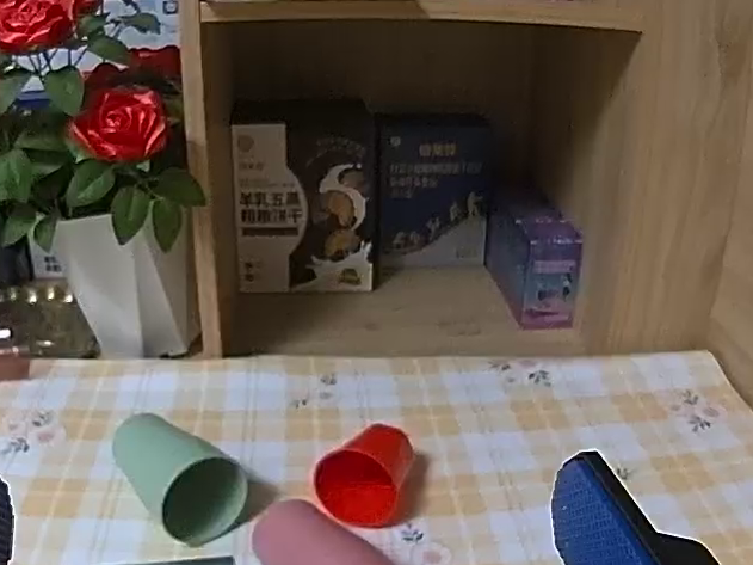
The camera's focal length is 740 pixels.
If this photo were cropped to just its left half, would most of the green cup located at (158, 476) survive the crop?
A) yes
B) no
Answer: A) yes
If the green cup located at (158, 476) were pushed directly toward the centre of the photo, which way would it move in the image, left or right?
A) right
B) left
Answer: A) right
